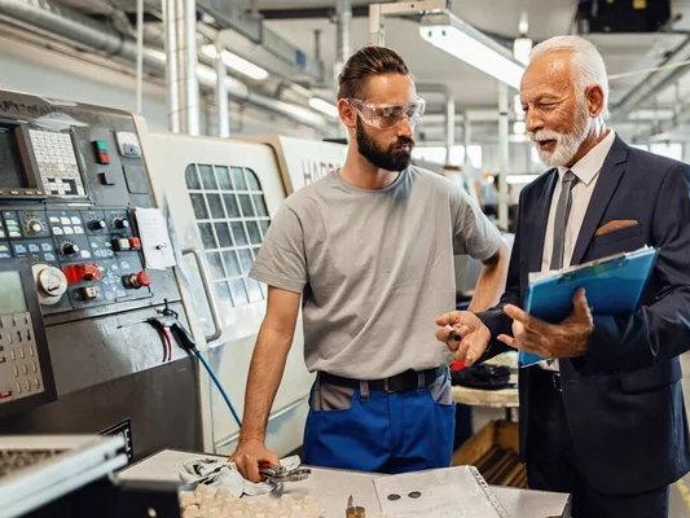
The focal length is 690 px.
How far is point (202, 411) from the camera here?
1.76 meters

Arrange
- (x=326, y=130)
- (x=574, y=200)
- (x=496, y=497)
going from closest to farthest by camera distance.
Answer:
(x=496, y=497), (x=574, y=200), (x=326, y=130)

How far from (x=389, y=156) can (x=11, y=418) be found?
3.00 ft

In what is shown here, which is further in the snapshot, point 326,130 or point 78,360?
point 326,130

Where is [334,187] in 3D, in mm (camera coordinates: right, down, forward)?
(-24, -167, 1600)

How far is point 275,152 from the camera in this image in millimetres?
2483

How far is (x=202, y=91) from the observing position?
7679mm

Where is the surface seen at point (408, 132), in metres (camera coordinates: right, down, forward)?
(0.14, -0.28, 1.53)

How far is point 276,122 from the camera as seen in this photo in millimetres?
11489

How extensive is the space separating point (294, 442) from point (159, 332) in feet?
2.90

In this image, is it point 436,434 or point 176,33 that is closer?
point 436,434

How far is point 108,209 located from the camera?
1.58 meters

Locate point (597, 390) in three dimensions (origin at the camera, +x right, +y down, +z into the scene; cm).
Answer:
(47, 25, 128)

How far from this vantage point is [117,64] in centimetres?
665

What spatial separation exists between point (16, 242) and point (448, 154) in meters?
7.06

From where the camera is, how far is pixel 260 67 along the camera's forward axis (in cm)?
602

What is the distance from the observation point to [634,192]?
127cm

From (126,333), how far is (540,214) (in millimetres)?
936

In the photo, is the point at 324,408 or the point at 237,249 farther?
the point at 237,249

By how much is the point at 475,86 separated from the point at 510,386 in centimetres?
826

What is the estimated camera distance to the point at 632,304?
1.07 meters

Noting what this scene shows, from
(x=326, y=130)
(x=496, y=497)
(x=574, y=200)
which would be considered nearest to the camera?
(x=496, y=497)

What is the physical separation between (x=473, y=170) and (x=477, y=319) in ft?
17.6
